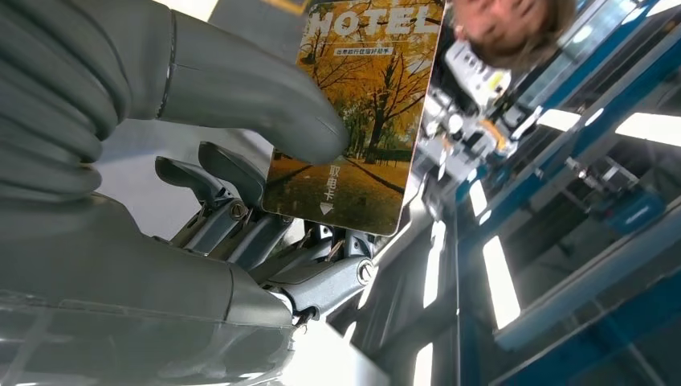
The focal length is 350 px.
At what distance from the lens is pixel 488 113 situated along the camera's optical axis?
1.65 m

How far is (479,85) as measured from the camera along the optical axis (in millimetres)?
1552

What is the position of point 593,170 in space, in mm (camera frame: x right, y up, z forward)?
(1204, 126, 1620)

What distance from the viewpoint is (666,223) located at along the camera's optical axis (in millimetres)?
1480

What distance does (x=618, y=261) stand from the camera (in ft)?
5.24

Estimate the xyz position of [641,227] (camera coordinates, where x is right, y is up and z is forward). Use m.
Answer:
(1.304, -0.132, 1.479)

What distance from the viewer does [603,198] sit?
5.181 feet

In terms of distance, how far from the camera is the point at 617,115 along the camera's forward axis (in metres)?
2.50

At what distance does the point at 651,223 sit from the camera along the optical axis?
4.869ft

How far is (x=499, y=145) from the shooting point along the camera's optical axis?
162.8cm

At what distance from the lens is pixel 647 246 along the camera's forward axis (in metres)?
1.52
